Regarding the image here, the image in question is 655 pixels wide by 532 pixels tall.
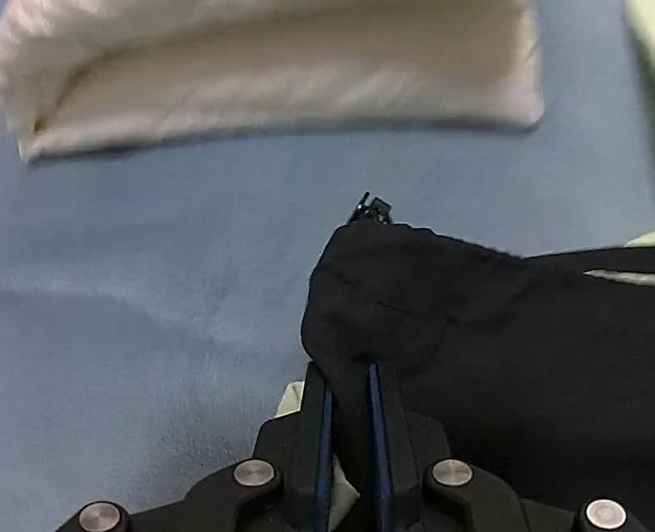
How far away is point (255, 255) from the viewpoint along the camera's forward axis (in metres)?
0.190

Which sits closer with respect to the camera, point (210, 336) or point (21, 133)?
point (210, 336)

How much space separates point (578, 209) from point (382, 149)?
88 mm

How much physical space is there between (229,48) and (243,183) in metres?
0.060

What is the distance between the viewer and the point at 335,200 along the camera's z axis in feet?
0.655

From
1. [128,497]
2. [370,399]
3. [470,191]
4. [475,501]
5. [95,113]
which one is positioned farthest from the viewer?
[95,113]

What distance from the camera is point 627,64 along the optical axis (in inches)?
9.15

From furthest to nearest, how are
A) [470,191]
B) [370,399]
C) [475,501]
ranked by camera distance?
[470,191]
[370,399]
[475,501]

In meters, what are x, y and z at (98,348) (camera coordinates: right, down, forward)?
(-0.088, 0.032, 0.175)

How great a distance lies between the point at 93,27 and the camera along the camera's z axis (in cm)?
17.4

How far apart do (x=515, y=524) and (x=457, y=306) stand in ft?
0.264

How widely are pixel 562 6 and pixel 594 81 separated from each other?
0.257 ft

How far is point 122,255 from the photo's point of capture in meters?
0.198

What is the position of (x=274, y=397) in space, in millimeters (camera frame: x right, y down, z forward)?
(-17, 43, 159)

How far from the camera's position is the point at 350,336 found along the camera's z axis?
0.423 feet

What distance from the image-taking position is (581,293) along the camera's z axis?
0.472 ft

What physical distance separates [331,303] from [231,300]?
58 mm

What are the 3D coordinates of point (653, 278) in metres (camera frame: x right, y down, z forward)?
(0.116, 0.005, 0.150)

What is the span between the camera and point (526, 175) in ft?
0.648

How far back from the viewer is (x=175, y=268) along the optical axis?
191 millimetres

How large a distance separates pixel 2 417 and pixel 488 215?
0.211 metres

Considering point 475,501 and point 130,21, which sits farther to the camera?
point 130,21

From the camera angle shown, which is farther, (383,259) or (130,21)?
(130,21)
